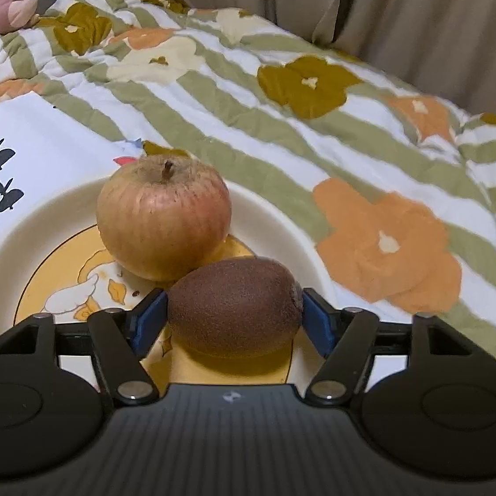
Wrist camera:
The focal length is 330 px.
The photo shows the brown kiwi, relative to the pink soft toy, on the right.
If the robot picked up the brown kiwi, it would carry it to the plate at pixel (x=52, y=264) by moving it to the left in the frame.
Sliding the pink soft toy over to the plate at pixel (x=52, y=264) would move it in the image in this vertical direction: down.
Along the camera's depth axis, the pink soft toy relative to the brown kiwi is farther.
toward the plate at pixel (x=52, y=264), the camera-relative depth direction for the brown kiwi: farther
